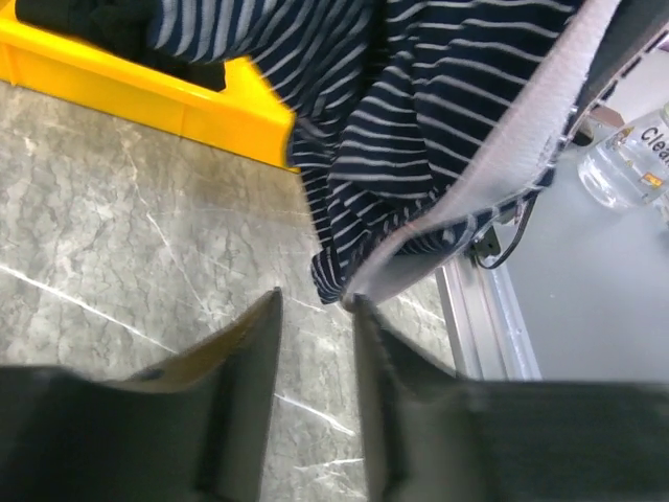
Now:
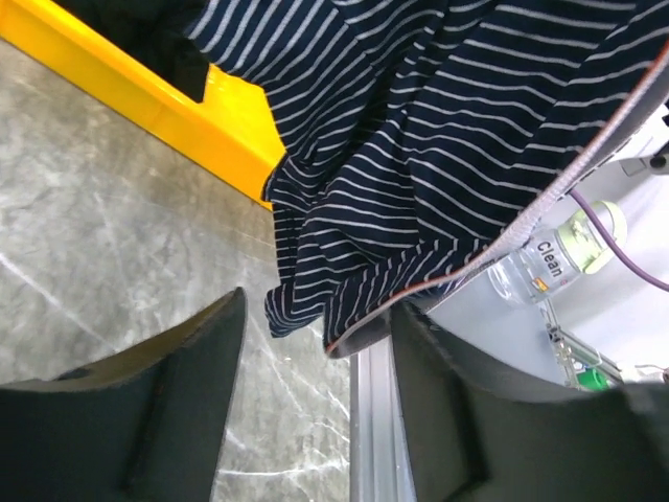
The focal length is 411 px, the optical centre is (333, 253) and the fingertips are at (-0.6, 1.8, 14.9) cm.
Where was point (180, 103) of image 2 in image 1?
[201, 97]
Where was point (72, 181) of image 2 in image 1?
[123, 209]
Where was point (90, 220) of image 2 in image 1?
[149, 242]
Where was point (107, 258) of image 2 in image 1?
[174, 277]
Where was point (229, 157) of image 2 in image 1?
[266, 138]
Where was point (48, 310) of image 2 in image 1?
[134, 341]
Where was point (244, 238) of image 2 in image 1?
[303, 219]
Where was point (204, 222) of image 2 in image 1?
[259, 213]
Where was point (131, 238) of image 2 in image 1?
[192, 250]
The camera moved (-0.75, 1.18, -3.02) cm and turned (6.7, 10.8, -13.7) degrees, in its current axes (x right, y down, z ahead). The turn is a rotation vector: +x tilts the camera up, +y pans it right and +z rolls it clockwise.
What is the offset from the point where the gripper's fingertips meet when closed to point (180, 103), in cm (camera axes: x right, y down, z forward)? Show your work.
Same point in image 1: (201, 97)
Lens distortion: small
Without the rotation = (201, 97) rotated by (-6.7, -10.8, 13.7) degrees = (155, 104)
Shift in x = 155 − 180 = -25 px
Pixels from centre = 155 − 333 = -178 px
Depth = (focal length × move right − pixels from centre × move ahead) / shift = (411 × (-0.75) − (-178) × (-3.02)) / (-25) = (-308.25 − 537.56) / (-25) = -845.81 / (-25) = 33.8 cm
Right of the camera ≈ -12.7 cm
Down from the camera ≈ -12.5 cm
Offset = (right, down, depth) − fingertips = (-12.7, -12.5, 33.8) − (-0.6, 1.8, 14.9) = (-12.1, -14.3, 18.9) cm
Between the fingers? no
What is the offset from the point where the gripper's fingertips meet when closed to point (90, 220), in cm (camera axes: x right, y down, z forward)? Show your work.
Same point in image 1: (149, 242)
Lens distortion: small
Without the rotation = (149, 242) rotated by (-6.7, -10.8, 13.7) degrees = (51, 233)
Shift in x = 51 − 90 = -39 px
Pixels from centre = 51 − 333 = -282 px
Depth = (focal length × move right − pixels from centre × move ahead) / shift = (411 × (-0.75) − (-282) × (-3.02)) / (-39) = (-308.25 − 851.64) / (-39) = -1159.89 / (-39) = 29.7 cm
Right of the camera ≈ -17.8 cm
Down from the camera ≈ -2.4 cm
Offset = (right, down, depth) − fingertips = (-17.8, -2.4, 29.7) − (-0.6, 1.8, 14.9) = (-17.2, -4.2, 14.8) cm
Between the fingers? no
